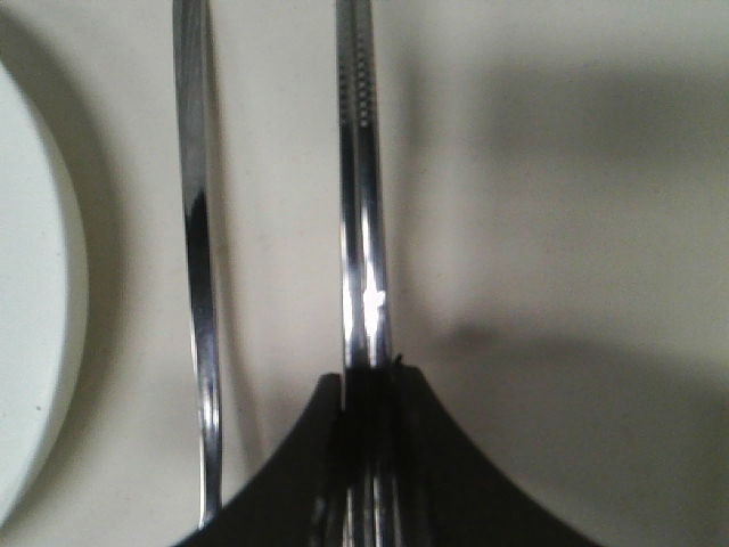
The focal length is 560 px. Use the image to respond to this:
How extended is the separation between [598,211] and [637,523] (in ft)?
0.24

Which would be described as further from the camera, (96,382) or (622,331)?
(96,382)

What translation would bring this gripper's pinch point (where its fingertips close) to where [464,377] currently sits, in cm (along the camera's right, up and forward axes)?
(2.3, 0.3, 2.3)

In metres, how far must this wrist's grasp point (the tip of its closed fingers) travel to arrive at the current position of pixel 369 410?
0.002

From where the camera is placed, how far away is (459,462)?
0.259 feet

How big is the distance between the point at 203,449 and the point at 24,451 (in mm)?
49

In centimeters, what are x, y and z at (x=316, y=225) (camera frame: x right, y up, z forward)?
(-1.2, 0.9, 14.7)

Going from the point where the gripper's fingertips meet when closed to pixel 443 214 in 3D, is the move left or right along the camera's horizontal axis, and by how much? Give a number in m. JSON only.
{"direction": "right", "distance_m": 0.018}

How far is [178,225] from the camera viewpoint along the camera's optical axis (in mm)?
154

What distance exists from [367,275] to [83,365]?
0.09m

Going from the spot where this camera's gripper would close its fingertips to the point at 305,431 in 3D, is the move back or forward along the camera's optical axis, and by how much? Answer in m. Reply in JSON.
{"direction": "back", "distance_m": 0.027}

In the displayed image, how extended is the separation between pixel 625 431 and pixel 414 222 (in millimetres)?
70

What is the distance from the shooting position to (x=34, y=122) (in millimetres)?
146

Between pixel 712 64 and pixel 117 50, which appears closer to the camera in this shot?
pixel 712 64

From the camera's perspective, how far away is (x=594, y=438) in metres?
0.13

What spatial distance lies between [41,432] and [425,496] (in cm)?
12.2

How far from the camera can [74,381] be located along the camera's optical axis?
15.3 centimetres

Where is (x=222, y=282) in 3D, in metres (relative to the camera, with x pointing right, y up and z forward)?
(-0.037, -0.006, 0.151)

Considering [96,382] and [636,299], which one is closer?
[636,299]

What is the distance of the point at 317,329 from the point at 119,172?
2.81 inches

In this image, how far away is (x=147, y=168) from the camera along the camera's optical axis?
0.16 meters

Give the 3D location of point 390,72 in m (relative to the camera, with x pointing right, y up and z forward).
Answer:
(0.008, 0.049, 0.146)

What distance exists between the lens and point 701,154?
133 mm

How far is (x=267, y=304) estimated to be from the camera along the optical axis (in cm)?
14.9

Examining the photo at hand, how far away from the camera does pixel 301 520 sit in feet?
0.22
